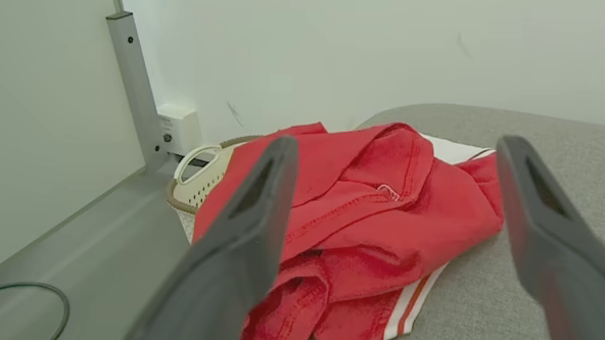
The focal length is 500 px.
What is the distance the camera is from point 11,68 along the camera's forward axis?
758 mm

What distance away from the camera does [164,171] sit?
1053mm

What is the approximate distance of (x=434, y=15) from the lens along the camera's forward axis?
0.64m

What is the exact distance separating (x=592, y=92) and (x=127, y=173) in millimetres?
800

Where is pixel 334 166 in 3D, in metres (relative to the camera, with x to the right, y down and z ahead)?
(0.021, -0.003, 0.341)

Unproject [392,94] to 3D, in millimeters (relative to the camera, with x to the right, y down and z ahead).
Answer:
(133, -113, 733)

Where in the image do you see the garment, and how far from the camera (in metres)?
(371, 220), 0.284 metres

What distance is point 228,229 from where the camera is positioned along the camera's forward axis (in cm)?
8.5

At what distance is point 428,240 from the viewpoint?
0.894 feet

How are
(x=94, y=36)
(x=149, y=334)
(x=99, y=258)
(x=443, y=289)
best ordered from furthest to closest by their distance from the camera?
(x=99, y=258)
(x=94, y=36)
(x=443, y=289)
(x=149, y=334)

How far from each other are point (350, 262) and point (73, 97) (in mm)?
711

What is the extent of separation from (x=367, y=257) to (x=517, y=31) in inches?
17.90

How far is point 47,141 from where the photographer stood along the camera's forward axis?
835 mm

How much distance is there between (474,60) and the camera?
640mm

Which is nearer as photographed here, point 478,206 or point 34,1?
point 478,206

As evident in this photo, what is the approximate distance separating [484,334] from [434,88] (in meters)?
0.48

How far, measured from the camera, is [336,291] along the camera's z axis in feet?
0.89

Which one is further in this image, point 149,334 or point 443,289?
point 443,289
